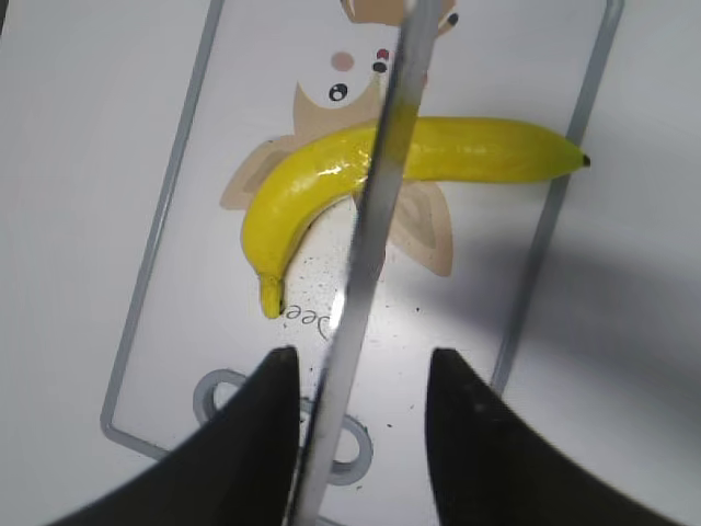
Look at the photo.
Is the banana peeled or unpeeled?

Unpeeled

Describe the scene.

A yellow banana lies on a white surface printed with a cartoon animal and a grey outline. A long, narrow grey strip crosses the view in front of it, partly hiding the banana. Two dark, blurry gripper fingers show at the bottom.

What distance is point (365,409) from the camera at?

12.2 in

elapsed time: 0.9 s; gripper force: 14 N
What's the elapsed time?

0.9 s

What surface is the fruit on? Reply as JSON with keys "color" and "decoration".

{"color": "white", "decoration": "cartoon animal print and grey outline"}

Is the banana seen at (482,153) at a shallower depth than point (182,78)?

yes

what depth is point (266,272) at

12.1 in

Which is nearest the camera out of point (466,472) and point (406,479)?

point (466,472)

